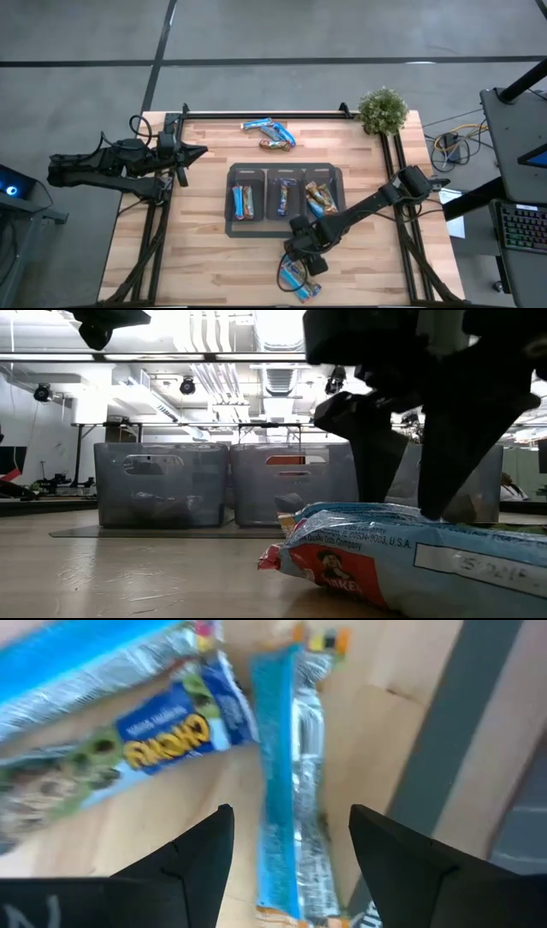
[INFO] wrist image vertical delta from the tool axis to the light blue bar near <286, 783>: up 0.016 meters
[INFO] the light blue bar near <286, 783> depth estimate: 0.103 meters
